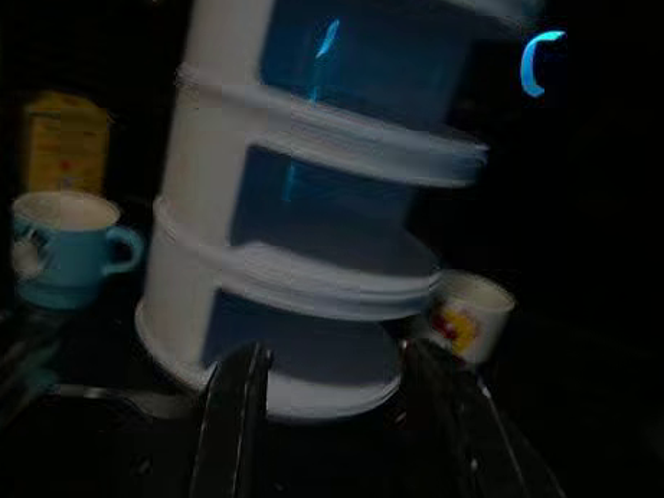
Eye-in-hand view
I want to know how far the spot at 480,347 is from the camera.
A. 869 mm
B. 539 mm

B.

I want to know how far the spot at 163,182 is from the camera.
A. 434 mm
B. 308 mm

A.

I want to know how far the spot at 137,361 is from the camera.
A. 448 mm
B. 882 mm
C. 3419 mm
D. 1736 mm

A.

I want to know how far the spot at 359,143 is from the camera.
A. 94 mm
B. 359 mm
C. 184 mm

B.

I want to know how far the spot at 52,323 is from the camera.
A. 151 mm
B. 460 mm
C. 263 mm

B.

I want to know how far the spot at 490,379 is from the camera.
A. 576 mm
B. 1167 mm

A.

